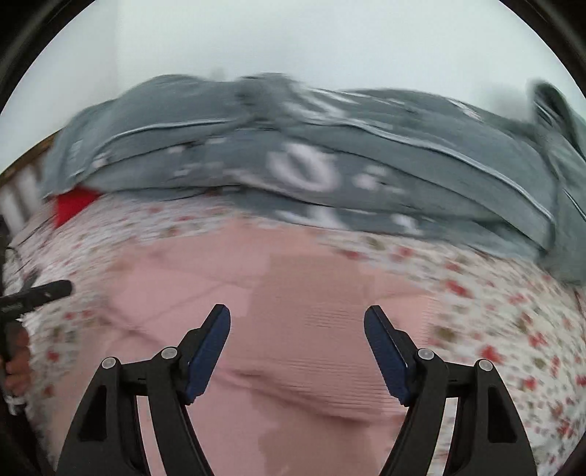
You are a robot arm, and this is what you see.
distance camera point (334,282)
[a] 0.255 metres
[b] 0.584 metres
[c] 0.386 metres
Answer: a
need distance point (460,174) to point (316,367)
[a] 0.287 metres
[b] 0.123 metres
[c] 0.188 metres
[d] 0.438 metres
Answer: a
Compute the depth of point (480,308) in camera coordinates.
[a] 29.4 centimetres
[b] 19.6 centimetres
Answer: b
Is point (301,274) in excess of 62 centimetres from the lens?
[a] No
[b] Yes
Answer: a
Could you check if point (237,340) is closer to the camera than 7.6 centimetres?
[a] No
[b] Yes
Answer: a
